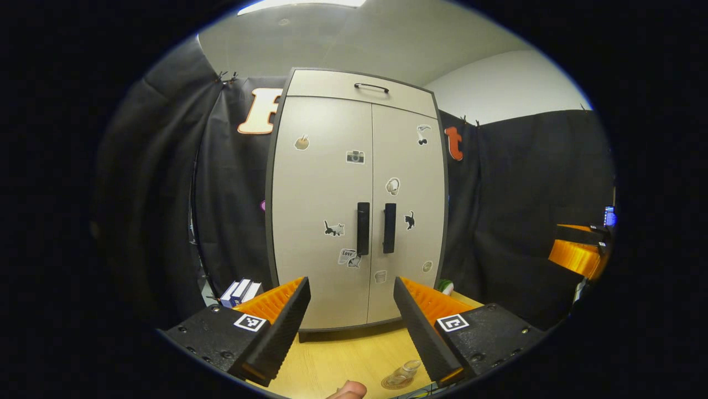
The photo places the drawer at (359, 90) at a depth of 0.431 m.
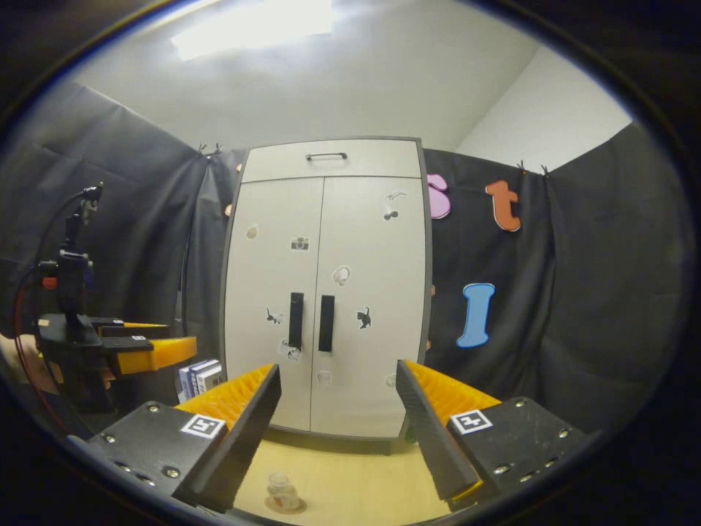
The photo places the point at (168, 307) at a depth of 0.836 m.
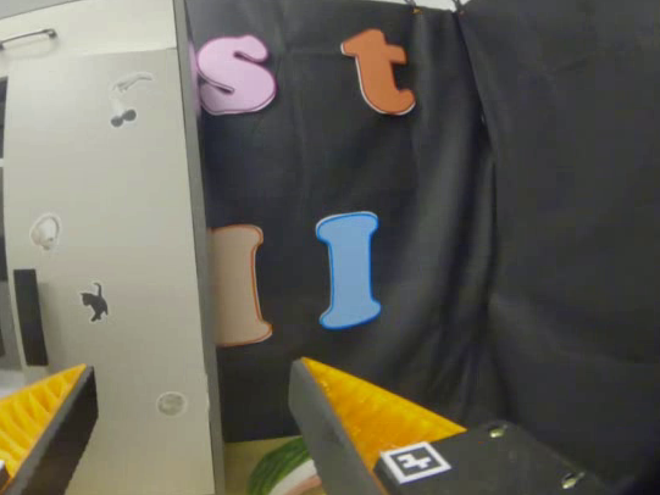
The photo places the point at (460, 201) at a depth of 1.065 m.
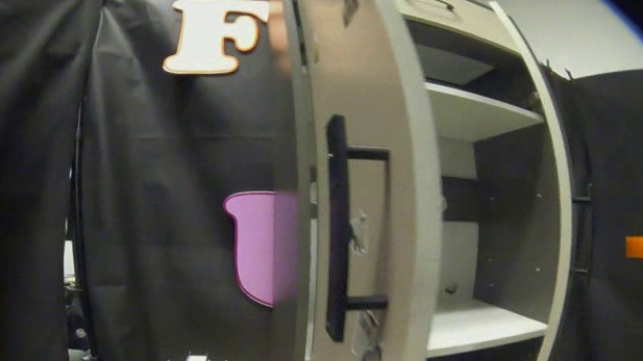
The photo places the point at (2, 293) at a depth of 0.347 m.
